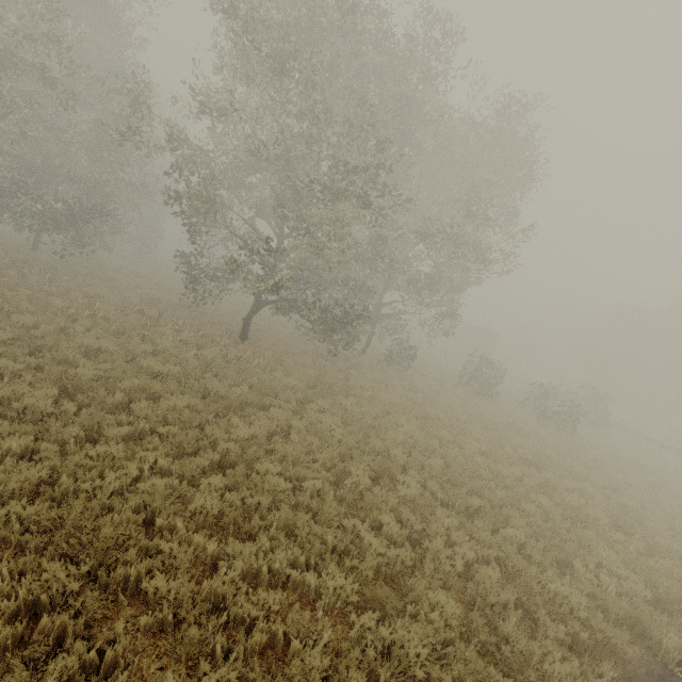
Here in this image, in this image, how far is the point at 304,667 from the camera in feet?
12.9

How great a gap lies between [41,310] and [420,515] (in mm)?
14463

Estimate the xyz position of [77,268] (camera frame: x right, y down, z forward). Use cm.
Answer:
(-1668, -462, 2156)

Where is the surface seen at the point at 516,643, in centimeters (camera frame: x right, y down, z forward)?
(263, 453, 511)

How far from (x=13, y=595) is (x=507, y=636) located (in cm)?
659

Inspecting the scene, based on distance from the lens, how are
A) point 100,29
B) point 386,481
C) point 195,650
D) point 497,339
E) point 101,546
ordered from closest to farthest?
point 195,650 → point 101,546 → point 386,481 → point 100,29 → point 497,339

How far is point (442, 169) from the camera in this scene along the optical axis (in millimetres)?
20969

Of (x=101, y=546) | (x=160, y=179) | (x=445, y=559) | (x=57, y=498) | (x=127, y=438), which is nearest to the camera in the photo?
(x=101, y=546)

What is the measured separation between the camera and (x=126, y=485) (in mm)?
5953

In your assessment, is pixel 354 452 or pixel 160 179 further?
pixel 160 179

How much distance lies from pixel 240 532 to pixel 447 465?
8068 millimetres

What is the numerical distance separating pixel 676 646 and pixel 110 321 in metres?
18.6

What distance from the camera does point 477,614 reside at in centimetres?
537

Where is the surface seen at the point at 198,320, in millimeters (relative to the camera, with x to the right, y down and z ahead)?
(-7894, -1153, 18922)

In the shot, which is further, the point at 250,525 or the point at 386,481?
the point at 386,481

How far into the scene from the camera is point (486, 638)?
5.28 meters

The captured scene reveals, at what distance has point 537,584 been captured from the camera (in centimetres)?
663

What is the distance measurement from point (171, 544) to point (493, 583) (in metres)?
5.74

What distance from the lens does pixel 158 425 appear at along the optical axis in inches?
309

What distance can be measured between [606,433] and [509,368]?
74.4 feet

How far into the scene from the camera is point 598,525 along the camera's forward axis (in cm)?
1053

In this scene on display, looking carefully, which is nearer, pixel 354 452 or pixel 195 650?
pixel 195 650
